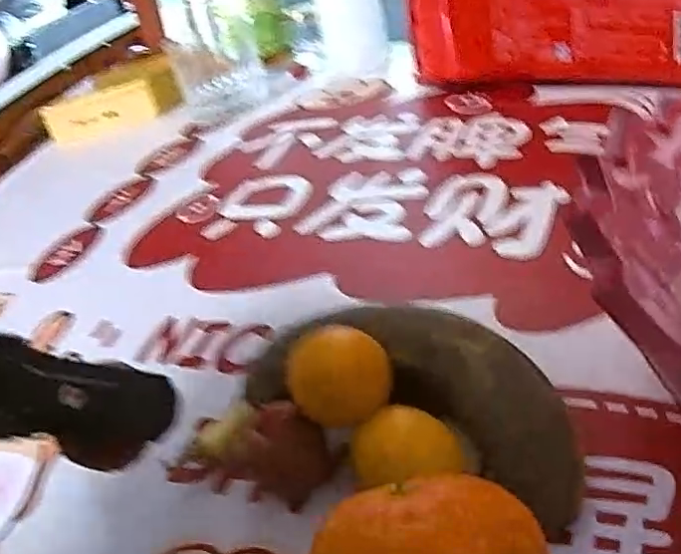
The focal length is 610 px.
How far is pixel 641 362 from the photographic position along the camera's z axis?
212mm

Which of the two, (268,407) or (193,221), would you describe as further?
(193,221)

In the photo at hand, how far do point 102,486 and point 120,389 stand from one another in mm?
121

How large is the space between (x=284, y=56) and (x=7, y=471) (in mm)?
508

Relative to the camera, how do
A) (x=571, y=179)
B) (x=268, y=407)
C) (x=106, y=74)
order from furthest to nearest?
(x=106, y=74), (x=571, y=179), (x=268, y=407)

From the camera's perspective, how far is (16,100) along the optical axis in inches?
53.91

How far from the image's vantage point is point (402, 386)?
0.668 feet

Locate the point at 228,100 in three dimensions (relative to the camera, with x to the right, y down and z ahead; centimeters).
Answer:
(-10.5, -16.7, 54.5)

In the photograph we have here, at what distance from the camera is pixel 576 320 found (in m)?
0.24

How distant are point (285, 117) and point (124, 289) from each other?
9.13 inches

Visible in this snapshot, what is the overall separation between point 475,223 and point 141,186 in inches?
11.13

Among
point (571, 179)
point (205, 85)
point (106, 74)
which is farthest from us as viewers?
point (106, 74)

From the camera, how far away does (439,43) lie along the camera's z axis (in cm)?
46.1

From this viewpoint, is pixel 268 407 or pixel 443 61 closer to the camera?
pixel 268 407

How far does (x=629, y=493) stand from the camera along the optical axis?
0.17 m

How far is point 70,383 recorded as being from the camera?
11.7cm

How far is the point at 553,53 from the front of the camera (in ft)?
1.42

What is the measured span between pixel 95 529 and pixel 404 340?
0.458ft

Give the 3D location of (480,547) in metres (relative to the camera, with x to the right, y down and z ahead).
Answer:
(0.023, 0.044, 0.090)

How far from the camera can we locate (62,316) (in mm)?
344

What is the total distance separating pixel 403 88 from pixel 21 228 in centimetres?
35.0

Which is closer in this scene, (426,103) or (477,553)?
(477,553)

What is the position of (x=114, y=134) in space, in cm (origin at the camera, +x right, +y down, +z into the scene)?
(-24.7, -16.7, 63.1)
